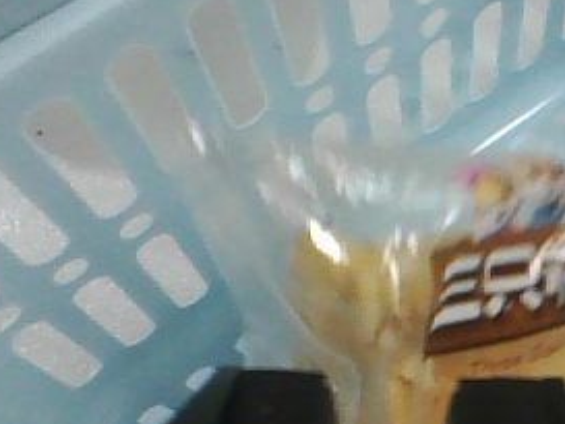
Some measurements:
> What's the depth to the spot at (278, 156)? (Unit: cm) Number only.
27.5
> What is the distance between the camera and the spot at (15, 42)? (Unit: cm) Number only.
19.1
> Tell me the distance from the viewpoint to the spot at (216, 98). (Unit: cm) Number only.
23.9
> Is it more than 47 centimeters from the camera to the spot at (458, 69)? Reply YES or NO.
NO
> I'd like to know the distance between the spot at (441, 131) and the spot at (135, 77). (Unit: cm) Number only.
14.4
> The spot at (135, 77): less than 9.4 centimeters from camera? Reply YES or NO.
NO
